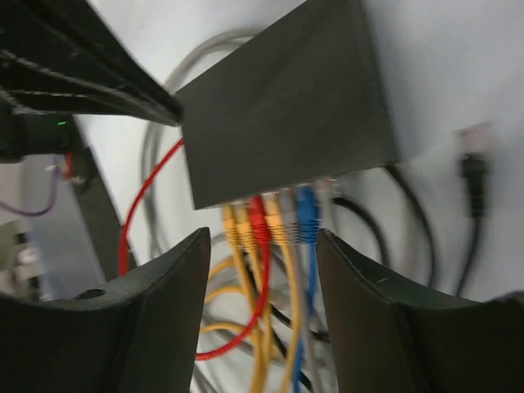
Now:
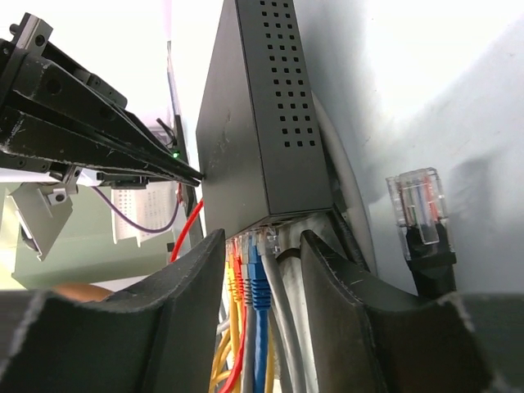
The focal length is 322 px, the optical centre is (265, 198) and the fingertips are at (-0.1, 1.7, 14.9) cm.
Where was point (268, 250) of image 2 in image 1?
[329, 195]
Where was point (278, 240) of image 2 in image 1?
[342, 185]
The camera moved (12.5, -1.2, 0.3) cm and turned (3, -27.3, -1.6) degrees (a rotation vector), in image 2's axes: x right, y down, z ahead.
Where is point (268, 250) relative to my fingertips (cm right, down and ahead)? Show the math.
In image 1: (329, 195)
Lens distortion: small
Without the rotation = (329, 195) rotated by (-3, 27.3, 1.6) degrees = (522, 218)
Disparity in x = 522 − 268 = 254 px
Pixels from centre = 522 − 265 = 257 px
Depth = (focal length × move right − pixels from centre × move ahead) ÷ disparity = (322 × 12.5 − 257 × 0.3) ÷ 254 = (4025 − 77.1) ÷ 254 = 3947.9 ÷ 254 = 15.5 cm
Right of the camera = (x − centre x) × depth ÷ focal length = (268 − 265) × 15.5 ÷ 322 = 0.1 cm
Down from the camera = (y − centre y) × depth ÷ focal length = (250 − 198) × 15.5 ÷ 322 = 2.5 cm
From the fingertips = (right, down, depth) − fingertips = (0.1, 2.5, 15.5) − (-0.1, 1.7, 14.9) = (0.2, 0.8, 0.6) cm
If I closed now, would that point be between the fingertips? yes
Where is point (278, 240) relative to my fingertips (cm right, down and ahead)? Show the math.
In image 1: (342, 185)
Lens distortion: small
Without the rotation = (342, 185) rotated by (-3, 27.3, 1.6) degrees = (543, 206)
Disparity in x = 543 − 278 = 265 px
Pixels from centre = 543 − 265 = 278 px
Depth = (focal length × move right − pixels from centre × move ahead) ÷ disparity = (322 × 12.5 − 278 × 0.3) ÷ 265 = (4025 − 83.4) ÷ 265 = 3941.6 ÷ 265 = 14.9 cm
Right of the camera = (x − centre x) × depth ÷ focal length = (278 − 265) × 14.9 ÷ 322 = 0.6 cm
Down from the camera = (y − centre y) × depth ÷ focal length = (240 − 198) × 14.9 ÷ 322 = 1.9 cm
From the fingertips = (right, down, depth) − fingertips = (0.6, 1.9, 14.9) − (-0.1, 1.7, 14.9) = (0.7, 0.2, 0.0) cm
If I closed now, would that point be between the fingertips? yes
